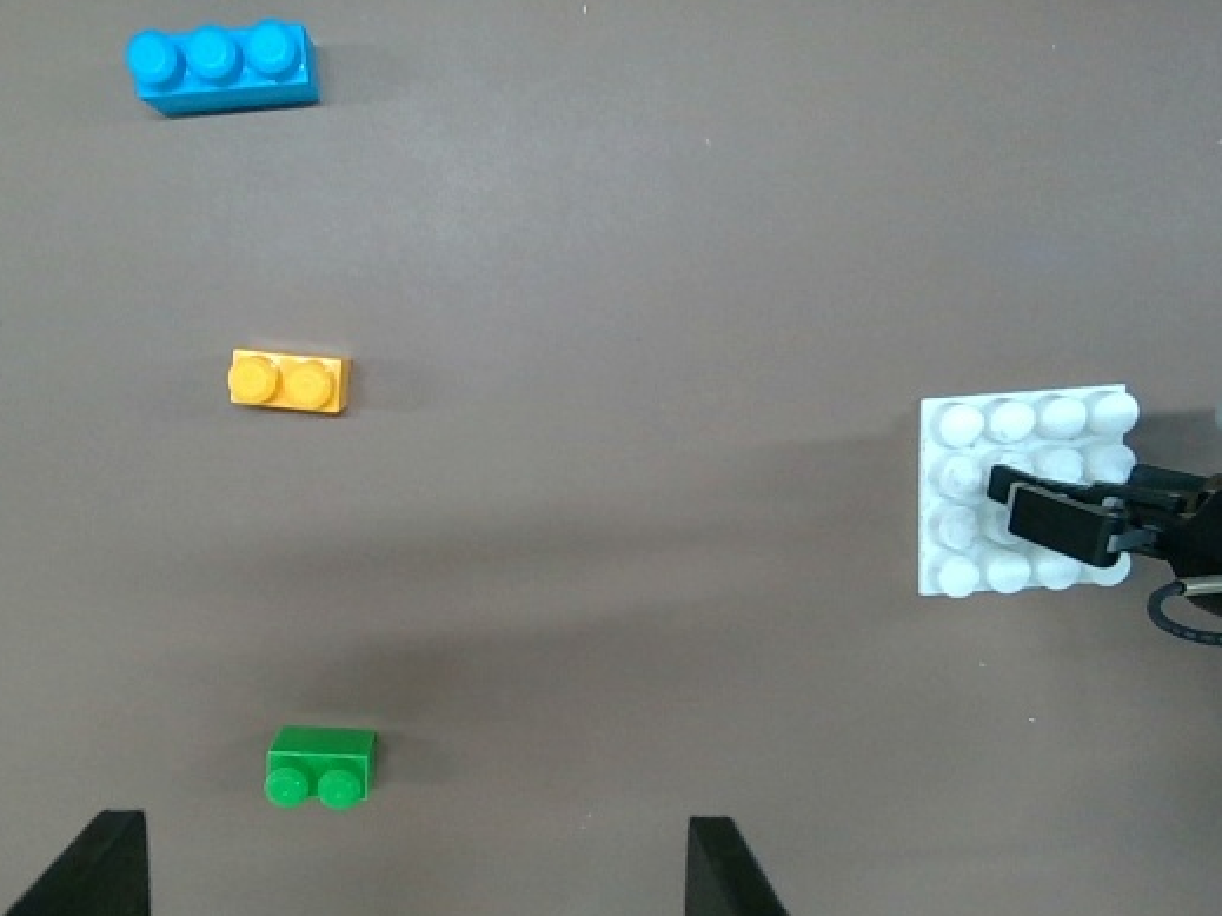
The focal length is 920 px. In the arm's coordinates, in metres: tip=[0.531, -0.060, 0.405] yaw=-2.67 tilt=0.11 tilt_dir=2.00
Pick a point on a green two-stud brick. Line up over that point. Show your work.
Green two-stud brick: pixel (314, 761)
Going straight down, the gripper lands at: (466, 454)
Error right in the image ≈ -0.097 m
Error up in the image ≈ -0.181 m
Image right, in the arm's axes = (cos(yaw), sin(yaw)) = (cos(-2.67), sin(-2.67)) = (-0.891, -0.454)
Image up, in the arm's axes = (-sin(yaw), cos(yaw)) = (0.454, -0.891)
Move = error right × image right + error up × image up = -0.097 × (-0.891, -0.454) + (-0.181) × (0.454, -0.891) = (0.004, 0.205) m
New position = tip + move = (0.531, -0.060) + (0.004, 0.205) = (0.535, 0.145) m
Length of the move = √(0.004² + 0.205²) = 0.205 m
Already lined up (within 0.02 m)? 0.205 ≥ 0.02, so no
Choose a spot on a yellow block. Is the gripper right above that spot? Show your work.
Yellow block: pixel (288, 382)
Going straight down, the gripper lands at: (466, 454)
Error right in the image ≈ -0.101 m
Error up in the image ≈ 0.050 m
Image right, in the arm's axes = (cos(yaw), sin(yaw)) = (cos(-2.67), sin(-2.67)) = (-0.891, -0.454)
Image up, in the arm's axes = (-sin(yaw), cos(yaw)) = (0.454, -0.891)
Move = error right × image right + error up × image up = -0.101 × (-0.891, -0.454) + 0.050 × (0.454, -0.891) = (0.113, 0.001) m
New position = tip + move = (0.531, -0.060) + (0.113, 0.001) = (0.644, -0.059) m
Length of the move = √(0.113² + 0.001²) = 0.113 m
Lined up (within 0.02 m)? 0.113 ≥ 0.02, so no
